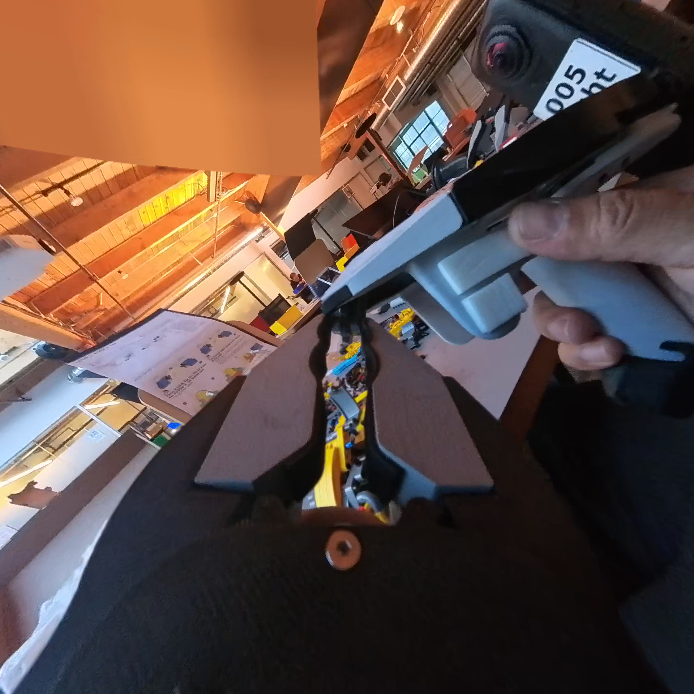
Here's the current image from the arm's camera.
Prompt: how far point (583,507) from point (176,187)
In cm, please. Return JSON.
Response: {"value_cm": 559.9}

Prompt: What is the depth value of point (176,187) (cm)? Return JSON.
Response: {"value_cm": 439.1}

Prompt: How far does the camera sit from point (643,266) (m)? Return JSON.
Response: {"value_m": 0.125}

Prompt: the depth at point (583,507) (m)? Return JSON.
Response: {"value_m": 0.273}

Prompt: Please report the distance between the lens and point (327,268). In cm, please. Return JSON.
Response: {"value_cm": 233.7}

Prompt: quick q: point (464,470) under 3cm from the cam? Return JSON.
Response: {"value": false}

